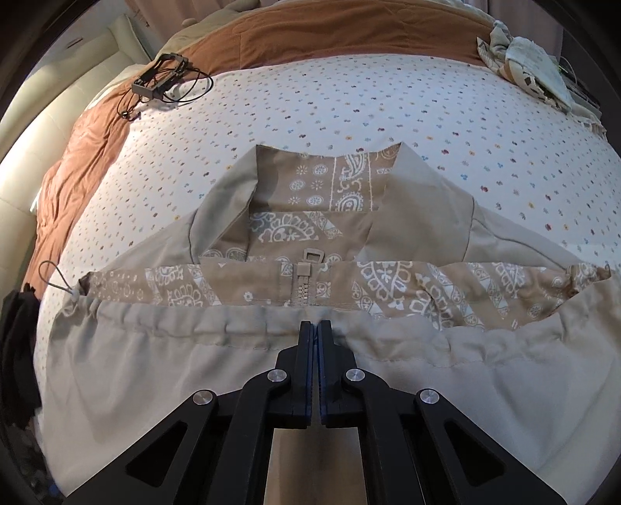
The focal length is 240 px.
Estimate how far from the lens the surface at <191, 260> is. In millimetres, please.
156 millimetres

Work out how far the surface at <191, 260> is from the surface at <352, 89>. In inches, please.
12.2 inches

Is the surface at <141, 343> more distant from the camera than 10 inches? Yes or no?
No

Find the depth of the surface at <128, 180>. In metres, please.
0.304 metres

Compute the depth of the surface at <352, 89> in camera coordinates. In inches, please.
10.7 inches

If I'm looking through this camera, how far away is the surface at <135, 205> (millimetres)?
254 millimetres

